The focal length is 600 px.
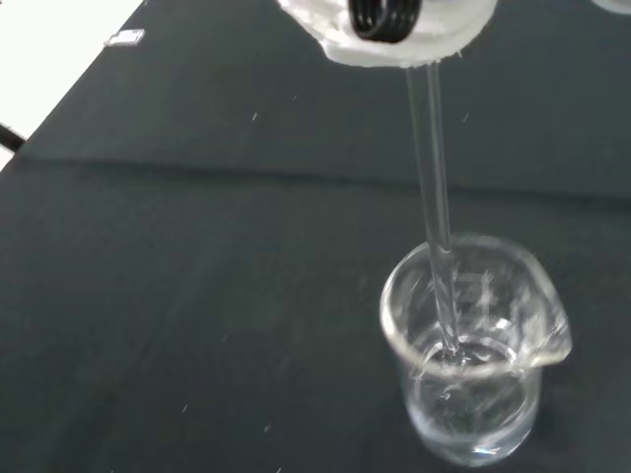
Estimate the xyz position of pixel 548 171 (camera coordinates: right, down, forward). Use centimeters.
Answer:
(15.6, -4.5, 41.2)

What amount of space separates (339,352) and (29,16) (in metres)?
0.615

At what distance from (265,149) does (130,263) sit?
14.0 centimetres

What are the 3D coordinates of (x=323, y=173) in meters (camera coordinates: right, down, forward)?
(0.004, -0.049, 0.458)

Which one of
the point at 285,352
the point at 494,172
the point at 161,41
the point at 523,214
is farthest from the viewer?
the point at 161,41

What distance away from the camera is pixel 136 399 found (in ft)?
1.203

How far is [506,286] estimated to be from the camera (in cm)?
27.6

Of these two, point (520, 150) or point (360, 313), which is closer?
point (360, 313)

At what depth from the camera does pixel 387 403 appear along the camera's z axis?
33.1cm

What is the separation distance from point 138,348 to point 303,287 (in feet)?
0.371

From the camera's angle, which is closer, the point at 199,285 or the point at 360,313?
the point at 360,313

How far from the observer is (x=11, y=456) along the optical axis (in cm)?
35.9

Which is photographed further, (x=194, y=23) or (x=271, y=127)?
(x=194, y=23)

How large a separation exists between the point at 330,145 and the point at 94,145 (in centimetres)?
22.2

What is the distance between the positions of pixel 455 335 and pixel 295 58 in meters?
0.345

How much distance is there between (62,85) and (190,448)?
17.31 inches

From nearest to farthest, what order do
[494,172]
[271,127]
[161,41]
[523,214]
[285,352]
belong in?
[285,352]
[523,214]
[494,172]
[271,127]
[161,41]

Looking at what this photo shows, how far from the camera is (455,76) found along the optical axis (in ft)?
1.636

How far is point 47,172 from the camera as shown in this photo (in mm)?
533

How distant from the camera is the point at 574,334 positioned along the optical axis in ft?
1.097

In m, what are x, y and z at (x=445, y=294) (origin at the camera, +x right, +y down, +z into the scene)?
(0.062, 0.028, 0.295)

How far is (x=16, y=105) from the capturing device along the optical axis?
615 mm

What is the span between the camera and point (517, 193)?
40.5 centimetres
